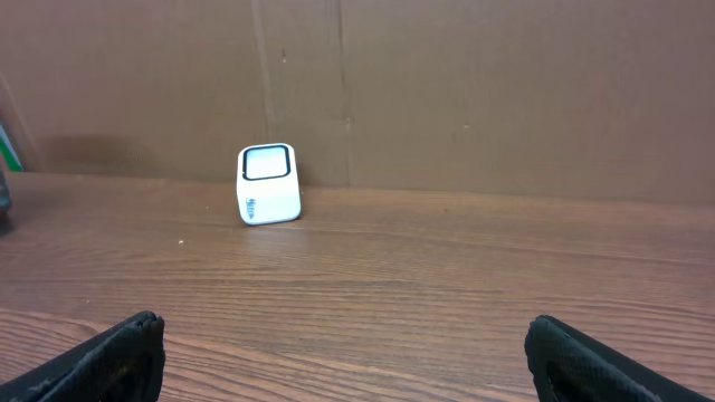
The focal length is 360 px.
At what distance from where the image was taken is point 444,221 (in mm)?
526

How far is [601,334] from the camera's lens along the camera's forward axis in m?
0.33

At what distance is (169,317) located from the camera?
372 millimetres

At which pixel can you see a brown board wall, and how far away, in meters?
(503, 89), 0.532 meters

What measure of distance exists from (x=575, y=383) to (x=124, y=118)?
0.85 meters

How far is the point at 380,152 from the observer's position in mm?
621

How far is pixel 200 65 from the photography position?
2.076ft

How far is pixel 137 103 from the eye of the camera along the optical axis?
2.298 ft

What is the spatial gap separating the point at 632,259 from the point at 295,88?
53.3 centimetres

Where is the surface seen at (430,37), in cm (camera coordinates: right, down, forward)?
(11.1, -23.7, 52.6)

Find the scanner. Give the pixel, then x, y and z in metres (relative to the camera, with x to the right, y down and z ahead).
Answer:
(269, 184), at (-0.123, -0.022, 0.527)

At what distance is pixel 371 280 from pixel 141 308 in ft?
0.82

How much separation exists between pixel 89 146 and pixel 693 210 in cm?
110.1

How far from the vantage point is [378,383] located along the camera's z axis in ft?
0.96

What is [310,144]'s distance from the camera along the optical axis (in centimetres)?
64.8

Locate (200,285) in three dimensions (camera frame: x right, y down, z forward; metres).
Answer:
(-0.178, 0.099, 0.418)

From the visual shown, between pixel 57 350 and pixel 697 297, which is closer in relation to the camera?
pixel 57 350

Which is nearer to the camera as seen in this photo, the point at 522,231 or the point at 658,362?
the point at 658,362

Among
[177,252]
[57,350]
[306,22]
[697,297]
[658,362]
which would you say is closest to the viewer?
[658,362]
